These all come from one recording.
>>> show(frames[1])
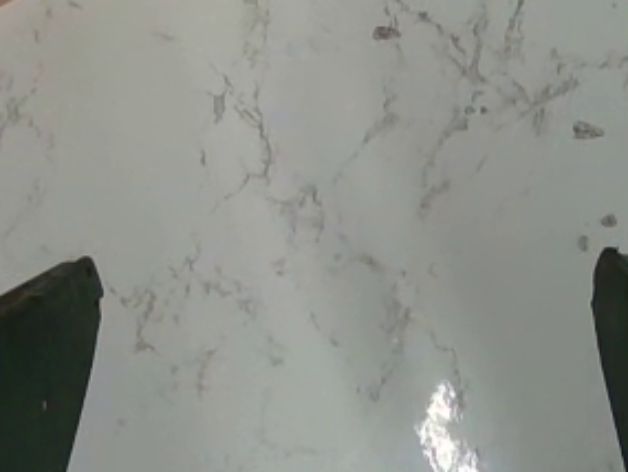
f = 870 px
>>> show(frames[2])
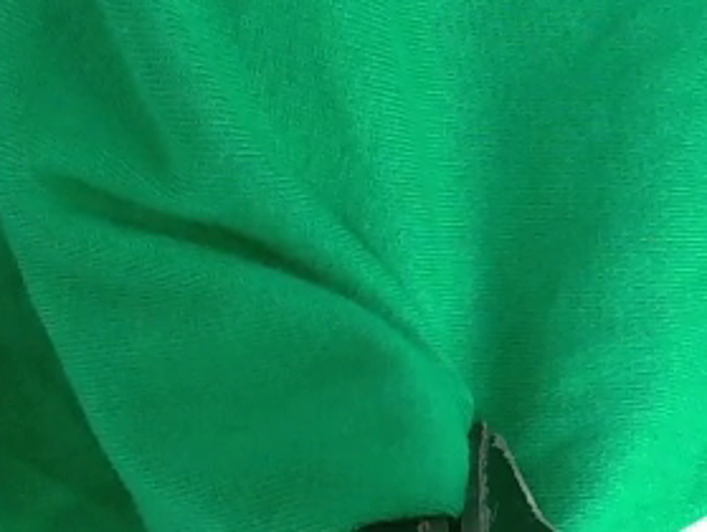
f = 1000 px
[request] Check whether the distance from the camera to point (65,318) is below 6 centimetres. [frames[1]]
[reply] No
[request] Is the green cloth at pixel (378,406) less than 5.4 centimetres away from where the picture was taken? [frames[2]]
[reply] No
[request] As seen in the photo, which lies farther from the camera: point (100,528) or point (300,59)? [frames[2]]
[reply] I'd go with point (100,528).
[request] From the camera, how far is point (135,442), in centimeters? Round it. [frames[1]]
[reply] About 34 centimetres from the camera.
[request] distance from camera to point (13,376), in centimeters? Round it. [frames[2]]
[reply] About 14 centimetres from the camera.
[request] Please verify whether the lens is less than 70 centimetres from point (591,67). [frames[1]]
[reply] Yes
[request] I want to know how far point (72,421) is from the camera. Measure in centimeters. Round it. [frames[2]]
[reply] I'd estimate 14 centimetres.
